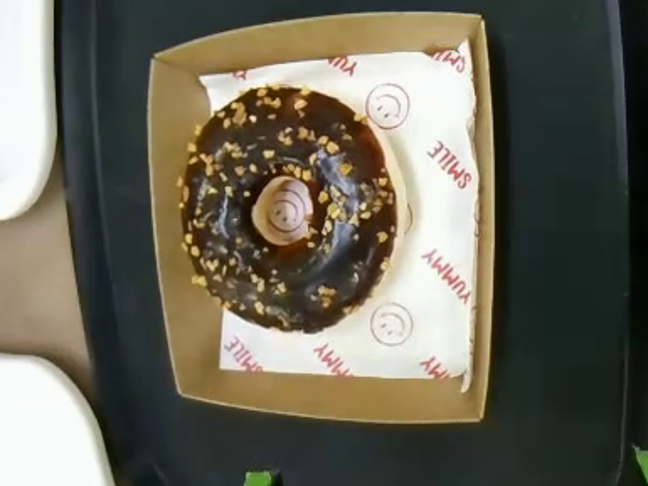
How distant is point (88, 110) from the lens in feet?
0.949

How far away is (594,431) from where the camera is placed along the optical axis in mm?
229

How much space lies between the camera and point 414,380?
0.248 m

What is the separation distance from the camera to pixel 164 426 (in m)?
0.304

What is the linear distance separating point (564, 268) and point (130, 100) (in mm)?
213

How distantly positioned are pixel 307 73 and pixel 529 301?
0.130 meters

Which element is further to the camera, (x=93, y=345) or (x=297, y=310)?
(x=93, y=345)

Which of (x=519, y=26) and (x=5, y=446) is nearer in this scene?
(x=519, y=26)

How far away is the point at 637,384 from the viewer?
218 millimetres

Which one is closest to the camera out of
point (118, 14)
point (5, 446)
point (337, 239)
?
point (337, 239)

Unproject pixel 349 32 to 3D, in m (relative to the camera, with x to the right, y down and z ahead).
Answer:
(0.008, -0.082, 0.228)

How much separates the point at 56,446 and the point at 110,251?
13.0 centimetres

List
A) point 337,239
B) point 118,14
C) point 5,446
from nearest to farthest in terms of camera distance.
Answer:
point 337,239
point 118,14
point 5,446

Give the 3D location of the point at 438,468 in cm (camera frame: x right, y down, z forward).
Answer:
(5.0, 10.1, 25.5)

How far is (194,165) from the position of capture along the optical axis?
0.237 metres

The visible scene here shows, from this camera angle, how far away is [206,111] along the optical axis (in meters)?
0.264

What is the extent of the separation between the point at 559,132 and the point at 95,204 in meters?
0.219

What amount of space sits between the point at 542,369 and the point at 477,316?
0.036 m

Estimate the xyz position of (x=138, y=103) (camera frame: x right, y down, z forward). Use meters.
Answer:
(-0.090, -0.068, 0.282)

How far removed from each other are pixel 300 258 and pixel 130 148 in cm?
11.7

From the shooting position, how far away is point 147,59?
0.911 ft

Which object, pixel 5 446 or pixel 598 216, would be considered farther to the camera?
pixel 5 446

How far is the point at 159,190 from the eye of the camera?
0.842 feet
